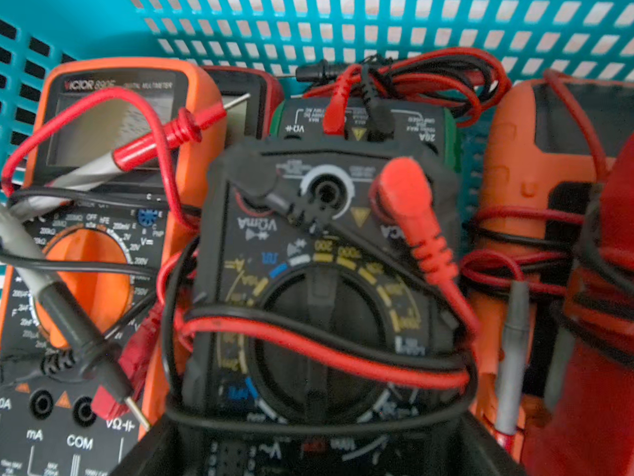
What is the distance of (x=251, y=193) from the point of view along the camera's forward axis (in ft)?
0.249

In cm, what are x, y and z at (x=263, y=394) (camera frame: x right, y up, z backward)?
(-1.2, -3.2, -7.4)

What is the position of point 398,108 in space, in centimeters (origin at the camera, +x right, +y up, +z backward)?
(3.4, 5.1, -14.0)

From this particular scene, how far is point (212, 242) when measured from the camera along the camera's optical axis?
0.258ft

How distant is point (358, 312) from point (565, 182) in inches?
4.32

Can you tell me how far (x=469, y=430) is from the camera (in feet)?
0.237

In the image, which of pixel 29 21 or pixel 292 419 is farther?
pixel 29 21

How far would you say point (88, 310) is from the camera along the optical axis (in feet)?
0.410

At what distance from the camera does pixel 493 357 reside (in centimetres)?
14.3

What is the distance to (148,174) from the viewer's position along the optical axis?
0.132m

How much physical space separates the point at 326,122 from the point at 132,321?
102mm

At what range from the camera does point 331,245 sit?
78mm

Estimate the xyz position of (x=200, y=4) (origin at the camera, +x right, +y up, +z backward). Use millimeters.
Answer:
(-55, 103, -153)

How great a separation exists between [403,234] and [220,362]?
4.9 cm

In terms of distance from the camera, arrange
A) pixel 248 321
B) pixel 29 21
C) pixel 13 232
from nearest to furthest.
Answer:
pixel 248 321, pixel 13 232, pixel 29 21

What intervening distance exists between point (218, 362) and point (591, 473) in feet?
0.341

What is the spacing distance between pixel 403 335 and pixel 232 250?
4.3 centimetres

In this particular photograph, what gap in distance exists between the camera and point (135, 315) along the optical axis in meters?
0.119

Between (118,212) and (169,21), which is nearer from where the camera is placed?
(118,212)

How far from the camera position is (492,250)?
0.140m

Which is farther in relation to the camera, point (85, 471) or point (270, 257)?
point (85, 471)

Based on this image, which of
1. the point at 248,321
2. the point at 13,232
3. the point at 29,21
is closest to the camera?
the point at 248,321

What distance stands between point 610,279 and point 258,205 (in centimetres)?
9.3
